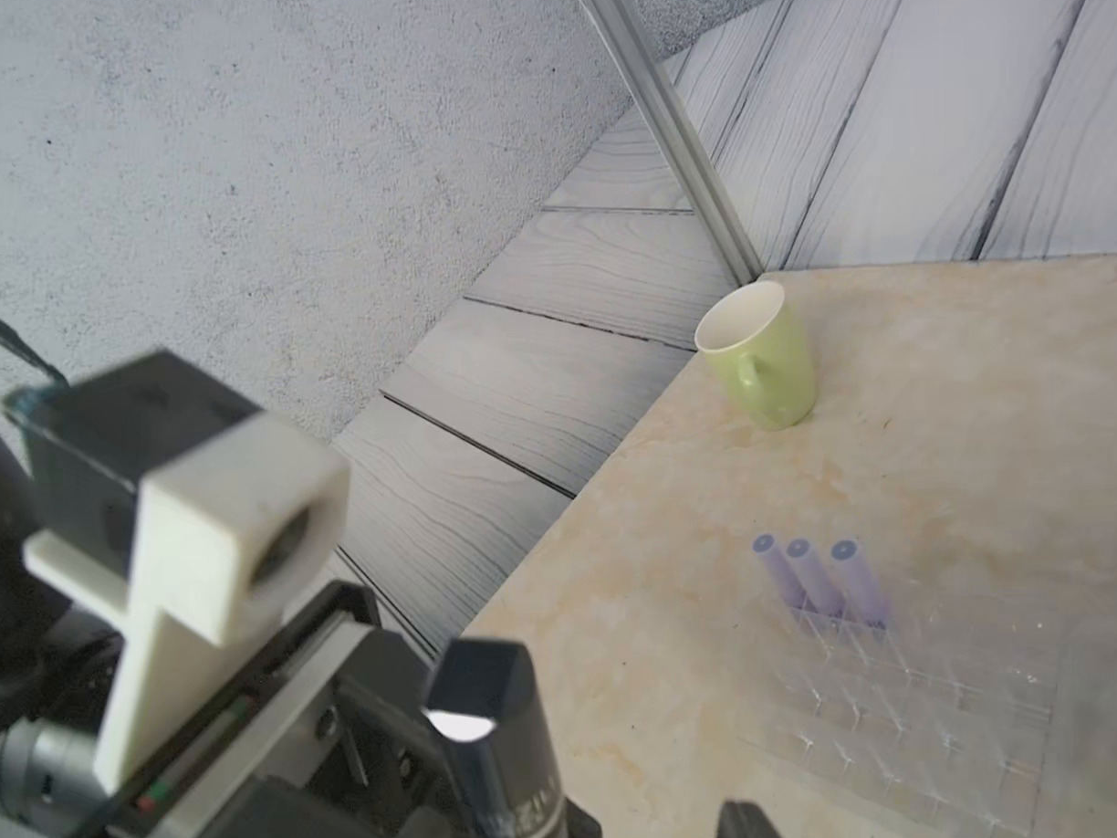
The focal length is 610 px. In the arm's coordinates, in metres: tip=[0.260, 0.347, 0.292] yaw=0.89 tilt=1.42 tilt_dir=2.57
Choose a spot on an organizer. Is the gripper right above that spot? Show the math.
Organizer: pixel (927, 708)
Spot straight below the gripper: below the image
Error right in the image ≈ 0.042 m
Error up in the image ≈ 0.147 m
Image right, in the arm's axes = (cos(yaw), sin(yaw)) = (cos(0.89), sin(0.89)) = (0.629, 0.777)
Image up, in the arm's axes = (-sin(yaw), cos(yaw)) = (-0.777, 0.629)
Move = error right · image right + error up · image up = 0.042 · (0.629, 0.777) + 0.147 · (-0.777, 0.629) = (-0.088, 0.125) m
New position = tip + move = (0.260, 0.347) + (-0.088, 0.125) = (0.172, 0.472) m
Length of the move = √((-0.088)² + 0.125²) = 0.153 m
Lined up (within 0.02 m)? 0.153 ≥ 0.02, so no
